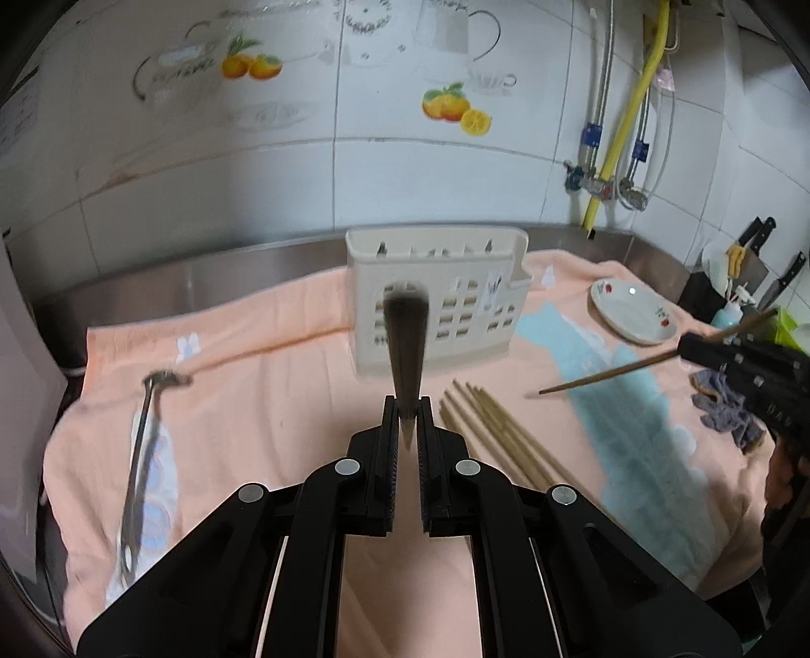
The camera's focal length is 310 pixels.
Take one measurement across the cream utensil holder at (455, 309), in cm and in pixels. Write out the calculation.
Actual span ≈ 15.4 cm
Edge pixels: (437, 226), (441, 370)
Span in pixels = √((441 - 437)² + (370 - 226)²) = 144 px
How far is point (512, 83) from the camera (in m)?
0.302
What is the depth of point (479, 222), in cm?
42.5
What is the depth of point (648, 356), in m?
0.390
